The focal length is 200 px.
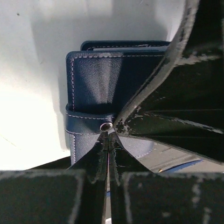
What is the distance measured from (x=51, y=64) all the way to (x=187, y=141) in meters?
0.094

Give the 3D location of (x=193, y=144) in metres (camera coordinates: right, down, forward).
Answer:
(0.045, 0.018, 0.111)

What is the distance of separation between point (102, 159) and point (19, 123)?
78 millimetres

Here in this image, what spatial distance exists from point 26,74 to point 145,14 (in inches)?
3.28

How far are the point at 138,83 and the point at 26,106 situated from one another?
7.7 centimetres

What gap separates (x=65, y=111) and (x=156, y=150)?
0.394 ft

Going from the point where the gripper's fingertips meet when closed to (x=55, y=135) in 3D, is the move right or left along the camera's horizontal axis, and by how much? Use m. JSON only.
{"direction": "left", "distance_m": 0.043}

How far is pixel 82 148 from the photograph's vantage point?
0.156m

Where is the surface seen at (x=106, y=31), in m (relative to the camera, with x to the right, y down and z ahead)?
(-0.004, -0.050, 0.125)

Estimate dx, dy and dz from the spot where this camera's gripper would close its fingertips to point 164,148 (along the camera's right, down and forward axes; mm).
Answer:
(59, 20, 68)

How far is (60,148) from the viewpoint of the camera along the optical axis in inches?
6.70

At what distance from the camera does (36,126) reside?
0.149 metres

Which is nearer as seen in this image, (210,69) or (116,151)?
(210,69)

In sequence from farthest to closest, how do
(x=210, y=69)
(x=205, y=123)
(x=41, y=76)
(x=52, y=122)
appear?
1. (x=52, y=122)
2. (x=41, y=76)
3. (x=205, y=123)
4. (x=210, y=69)

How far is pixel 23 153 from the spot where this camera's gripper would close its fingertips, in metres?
0.071

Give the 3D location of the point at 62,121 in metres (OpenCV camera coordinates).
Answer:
(-0.038, 0.007, 0.154)

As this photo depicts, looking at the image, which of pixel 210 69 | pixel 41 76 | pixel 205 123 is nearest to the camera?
pixel 210 69

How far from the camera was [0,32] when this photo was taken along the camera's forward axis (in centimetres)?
10.6

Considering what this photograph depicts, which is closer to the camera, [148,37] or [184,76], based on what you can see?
[184,76]

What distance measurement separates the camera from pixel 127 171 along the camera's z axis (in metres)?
0.081

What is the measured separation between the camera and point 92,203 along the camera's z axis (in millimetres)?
49

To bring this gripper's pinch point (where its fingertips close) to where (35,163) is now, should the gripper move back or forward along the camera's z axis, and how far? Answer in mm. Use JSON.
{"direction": "forward", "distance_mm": 22}

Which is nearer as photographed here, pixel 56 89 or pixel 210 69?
pixel 210 69

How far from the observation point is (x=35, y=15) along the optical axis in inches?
4.21

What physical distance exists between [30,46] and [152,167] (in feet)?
0.594

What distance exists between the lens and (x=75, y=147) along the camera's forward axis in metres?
0.155

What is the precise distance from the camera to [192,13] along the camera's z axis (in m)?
0.062
